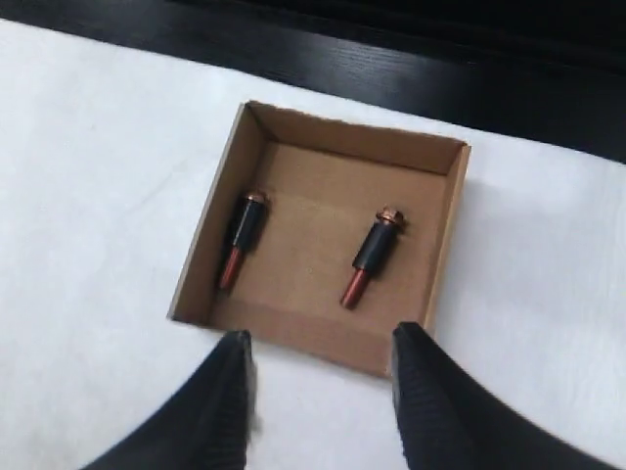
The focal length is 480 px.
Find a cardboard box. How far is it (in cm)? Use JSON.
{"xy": [327, 173], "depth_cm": 35.9}
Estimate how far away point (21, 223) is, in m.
0.373
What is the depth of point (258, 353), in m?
0.331
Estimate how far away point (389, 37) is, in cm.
39.9
